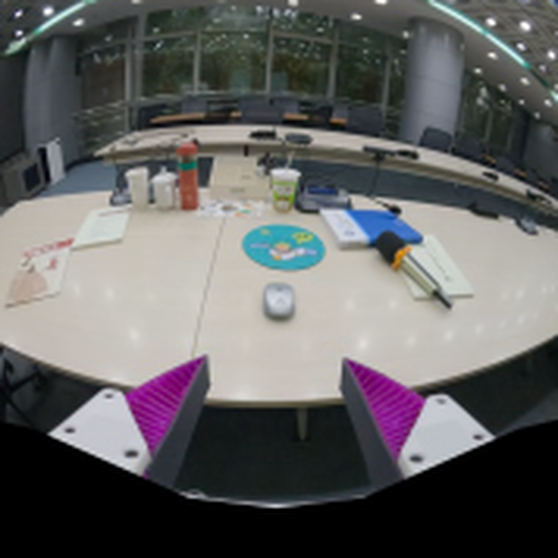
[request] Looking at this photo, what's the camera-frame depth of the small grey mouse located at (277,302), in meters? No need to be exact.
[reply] 0.54 meters
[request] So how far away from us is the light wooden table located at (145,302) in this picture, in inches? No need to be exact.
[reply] 21 inches
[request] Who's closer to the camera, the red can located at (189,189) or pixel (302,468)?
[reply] the red can located at (189,189)
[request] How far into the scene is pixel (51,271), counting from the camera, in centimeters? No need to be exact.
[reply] 56 centimeters
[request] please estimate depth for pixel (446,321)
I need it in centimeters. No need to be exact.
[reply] 55 centimeters
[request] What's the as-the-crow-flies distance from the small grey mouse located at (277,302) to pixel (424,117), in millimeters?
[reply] 4241 millimeters
